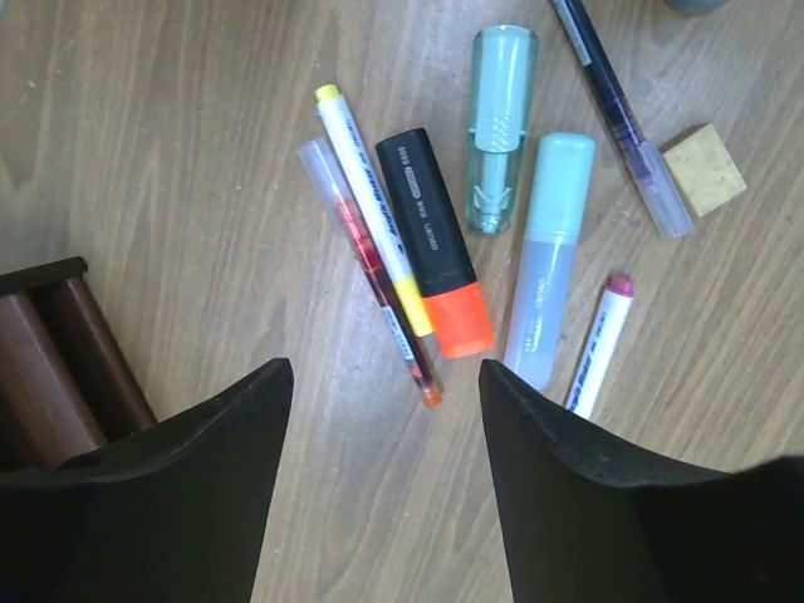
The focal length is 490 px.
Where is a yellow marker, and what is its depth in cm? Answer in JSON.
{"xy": [333, 109], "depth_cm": 21.7}
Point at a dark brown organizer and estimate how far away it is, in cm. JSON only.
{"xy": [70, 395], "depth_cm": 23.7}
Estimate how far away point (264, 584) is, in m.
0.313
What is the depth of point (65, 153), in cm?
24.6
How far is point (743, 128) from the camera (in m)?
0.209
